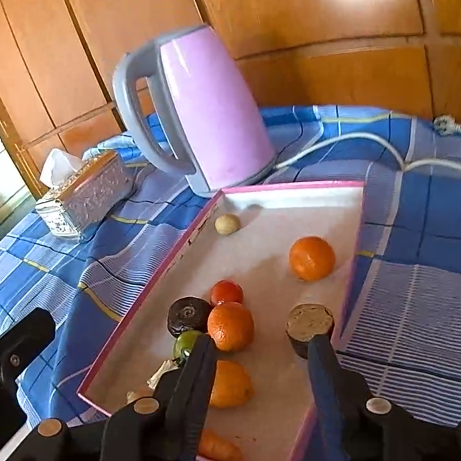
Input: Rotate the picture so its right edge becomes the top. Is the orange located at 311,254 now below or above the carrot?
Output: above
Input: To slide the orange located at 311,254 away from the centre of the photo, which side of it should I push, right or left?
Output: left
Input: Which of the carrot or the pink electric kettle would a ball rolled straight from the camera at constant speed take longer to hit, if aimed at each in turn?
Output: the pink electric kettle
